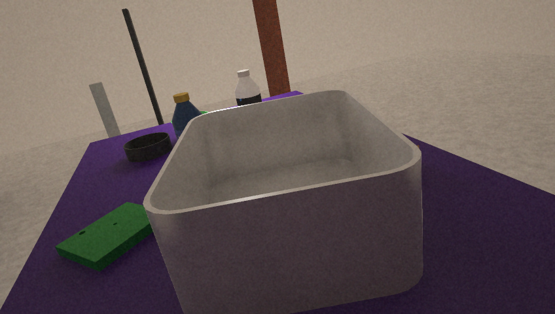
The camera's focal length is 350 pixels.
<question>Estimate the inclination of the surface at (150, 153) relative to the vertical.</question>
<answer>1 degree</answer>
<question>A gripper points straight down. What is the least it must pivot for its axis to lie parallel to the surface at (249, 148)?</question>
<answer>0 degrees</answer>
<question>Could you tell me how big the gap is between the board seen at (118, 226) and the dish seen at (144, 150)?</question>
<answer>24.1 centimeters</answer>
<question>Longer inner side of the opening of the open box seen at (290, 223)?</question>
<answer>32.9 centimeters</answer>
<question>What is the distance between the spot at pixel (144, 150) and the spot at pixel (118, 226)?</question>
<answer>32.3 centimeters</answer>
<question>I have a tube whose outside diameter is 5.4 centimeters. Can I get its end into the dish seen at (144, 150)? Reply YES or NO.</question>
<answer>YES</answer>
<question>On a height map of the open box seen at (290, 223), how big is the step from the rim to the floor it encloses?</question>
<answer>12.9 centimeters</answer>
